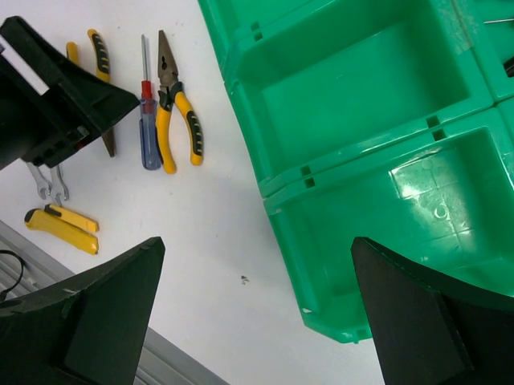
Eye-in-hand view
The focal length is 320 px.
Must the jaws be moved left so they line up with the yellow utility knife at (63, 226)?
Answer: Yes.
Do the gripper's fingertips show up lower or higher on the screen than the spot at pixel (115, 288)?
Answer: Higher.
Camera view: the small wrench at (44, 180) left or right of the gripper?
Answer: Left.
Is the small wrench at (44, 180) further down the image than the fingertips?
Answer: No.
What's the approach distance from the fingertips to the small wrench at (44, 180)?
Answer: 22.8 centimeters.
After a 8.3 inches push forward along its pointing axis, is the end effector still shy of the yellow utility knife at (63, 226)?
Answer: No.
